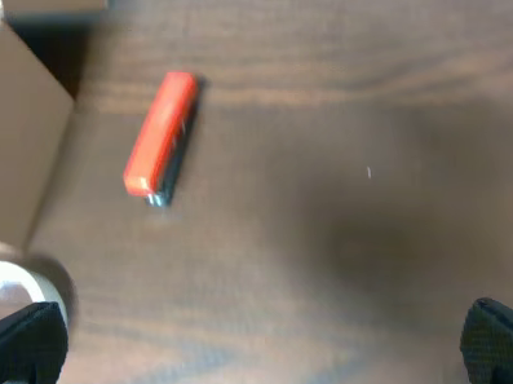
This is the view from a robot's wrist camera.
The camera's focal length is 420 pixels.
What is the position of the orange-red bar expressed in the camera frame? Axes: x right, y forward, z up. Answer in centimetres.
-6.6, 29.9, 4.8
